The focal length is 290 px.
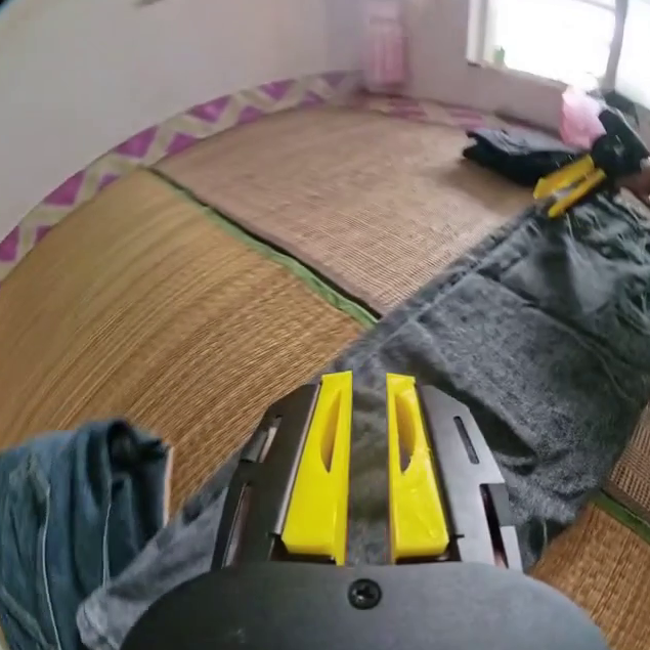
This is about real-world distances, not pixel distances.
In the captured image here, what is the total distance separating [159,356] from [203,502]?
0.263 meters

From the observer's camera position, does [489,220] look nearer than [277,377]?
No

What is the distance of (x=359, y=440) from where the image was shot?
12.35 inches

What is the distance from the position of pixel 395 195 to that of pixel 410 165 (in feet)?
0.829

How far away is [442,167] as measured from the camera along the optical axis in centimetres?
84.4

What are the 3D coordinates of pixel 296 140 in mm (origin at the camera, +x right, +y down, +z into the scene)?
(-155, -849, 1213)

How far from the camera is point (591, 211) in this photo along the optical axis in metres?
0.583

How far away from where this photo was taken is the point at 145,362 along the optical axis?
1.489 ft

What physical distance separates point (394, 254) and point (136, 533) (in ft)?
1.949

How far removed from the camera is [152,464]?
0.932 ft

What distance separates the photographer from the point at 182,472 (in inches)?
12.65

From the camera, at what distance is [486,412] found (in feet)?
1.016

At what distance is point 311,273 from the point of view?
0.529m

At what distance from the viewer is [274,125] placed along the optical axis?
1.543 metres

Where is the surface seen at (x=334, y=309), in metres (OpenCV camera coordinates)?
(0.014, -0.025, 0.461)

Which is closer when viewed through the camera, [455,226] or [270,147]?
[455,226]

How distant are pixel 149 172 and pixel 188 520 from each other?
5.795 ft

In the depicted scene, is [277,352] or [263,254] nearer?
[277,352]

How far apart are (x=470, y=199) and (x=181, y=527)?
0.906 metres

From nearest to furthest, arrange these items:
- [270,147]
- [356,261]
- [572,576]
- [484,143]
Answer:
[572,576]
[356,261]
[484,143]
[270,147]

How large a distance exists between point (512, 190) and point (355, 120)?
41.99 inches

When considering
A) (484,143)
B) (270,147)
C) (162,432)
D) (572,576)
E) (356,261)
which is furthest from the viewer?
(270,147)

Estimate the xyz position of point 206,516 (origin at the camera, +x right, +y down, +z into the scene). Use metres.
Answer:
(-0.150, 0.214, 0.278)
